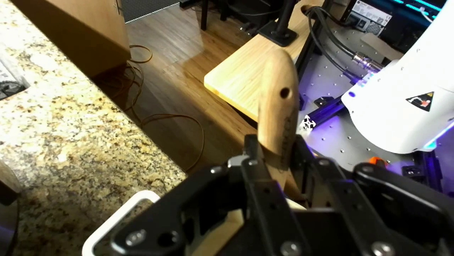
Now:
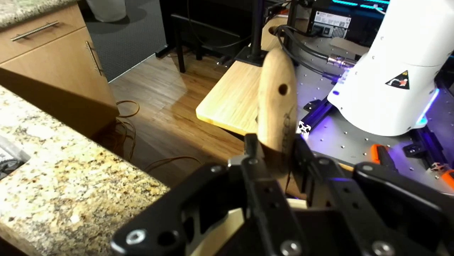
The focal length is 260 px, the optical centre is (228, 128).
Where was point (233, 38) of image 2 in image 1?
[263, 5]
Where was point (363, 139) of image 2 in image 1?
[365, 148]
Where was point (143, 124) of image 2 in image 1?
[152, 74]
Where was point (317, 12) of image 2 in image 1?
[357, 0]
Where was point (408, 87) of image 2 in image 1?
[428, 109]
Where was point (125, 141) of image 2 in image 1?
[131, 87]
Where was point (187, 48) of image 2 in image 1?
[213, 5]
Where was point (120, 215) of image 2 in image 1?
[106, 165]
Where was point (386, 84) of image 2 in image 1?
[407, 100]
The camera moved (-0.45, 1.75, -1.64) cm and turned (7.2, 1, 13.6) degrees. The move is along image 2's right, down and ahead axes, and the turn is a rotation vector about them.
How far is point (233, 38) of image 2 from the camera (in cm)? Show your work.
In image 1: (263, 5)
Lens distortion: small
With the camera's turn undone = (263, 5) rotated by (-7.2, -1, -13.6) degrees = (232, 39)
Shift in x = 232 - 233 = -1 px, too small to triangulate
Depth by eye ≈ 167.1 cm
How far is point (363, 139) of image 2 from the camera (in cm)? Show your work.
In image 1: (365, 148)
Lens distortion: small
With the camera's turn undone = (365, 148) rotated by (-7.2, -1, -13.6) degrees = (365, 148)
Shift in y = 148 - 139 = 9 px, too small to triangulate
Depth by eye ≈ 51.1 cm
